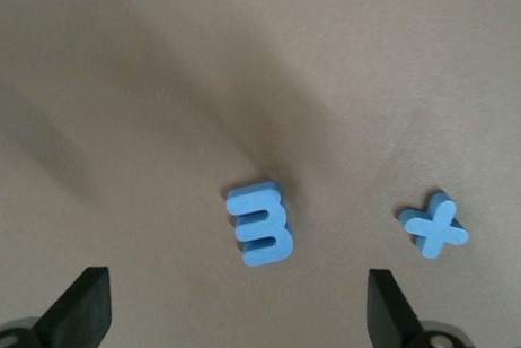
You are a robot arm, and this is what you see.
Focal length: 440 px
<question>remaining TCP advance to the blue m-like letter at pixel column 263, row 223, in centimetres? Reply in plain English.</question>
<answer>The blue m-like letter at pixel column 263, row 223: 3.0 cm.</answer>
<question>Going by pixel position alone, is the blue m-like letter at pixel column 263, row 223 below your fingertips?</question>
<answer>No.</answer>
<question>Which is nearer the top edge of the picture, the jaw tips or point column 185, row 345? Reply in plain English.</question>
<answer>The jaw tips are closer to the top edge than point column 185, row 345.</answer>
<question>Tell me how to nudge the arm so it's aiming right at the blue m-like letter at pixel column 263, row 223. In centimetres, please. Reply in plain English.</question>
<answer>Needs 0.9 cm to the right and 1.8 cm up to point at the blue m-like letter at pixel column 263, row 223.</answer>
